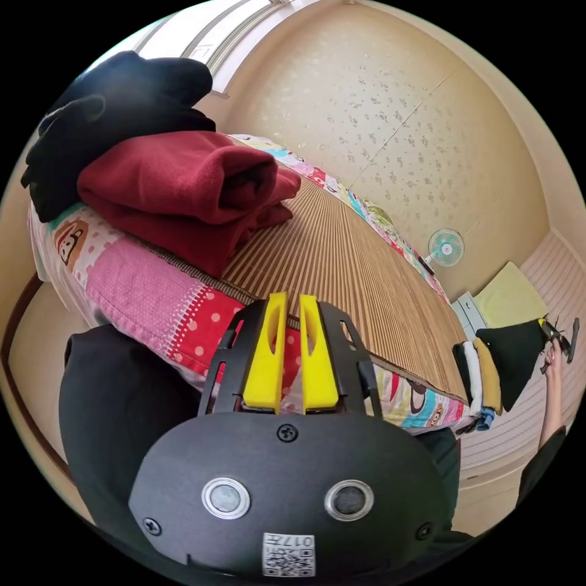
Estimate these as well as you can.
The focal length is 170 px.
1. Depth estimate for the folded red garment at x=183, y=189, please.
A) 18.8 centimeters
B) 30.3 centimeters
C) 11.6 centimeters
C
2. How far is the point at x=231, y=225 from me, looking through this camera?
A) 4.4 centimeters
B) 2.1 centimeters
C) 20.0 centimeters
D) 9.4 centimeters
C
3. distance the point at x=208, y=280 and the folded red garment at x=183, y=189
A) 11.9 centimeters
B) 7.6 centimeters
A
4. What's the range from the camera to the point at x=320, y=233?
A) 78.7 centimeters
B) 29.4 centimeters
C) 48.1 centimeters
C
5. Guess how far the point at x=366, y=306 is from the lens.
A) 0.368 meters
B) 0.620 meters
A
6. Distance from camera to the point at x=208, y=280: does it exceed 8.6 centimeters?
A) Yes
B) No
A
